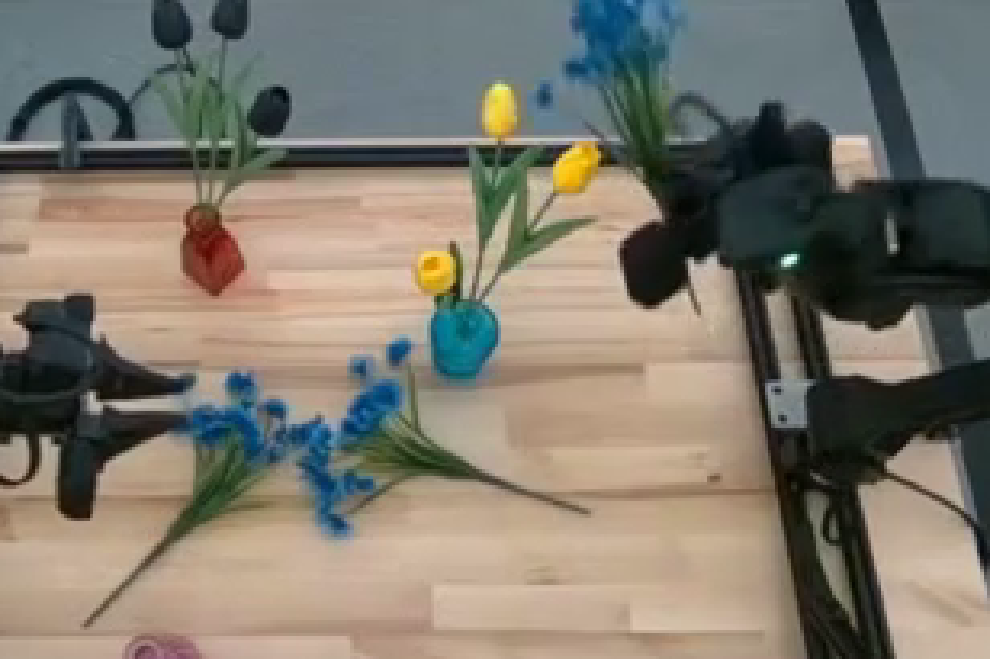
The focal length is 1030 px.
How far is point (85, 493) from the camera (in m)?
0.75
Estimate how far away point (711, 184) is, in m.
0.68
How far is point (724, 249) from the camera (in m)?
0.74
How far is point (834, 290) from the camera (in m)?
0.66
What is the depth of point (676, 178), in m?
0.81
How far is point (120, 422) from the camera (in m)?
0.80
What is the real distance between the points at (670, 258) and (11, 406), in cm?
49.8
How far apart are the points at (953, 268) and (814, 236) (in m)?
0.09
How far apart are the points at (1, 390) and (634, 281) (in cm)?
47.7
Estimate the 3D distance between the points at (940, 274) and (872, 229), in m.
0.05
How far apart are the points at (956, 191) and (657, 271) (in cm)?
19.0
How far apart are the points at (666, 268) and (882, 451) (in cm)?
33.1
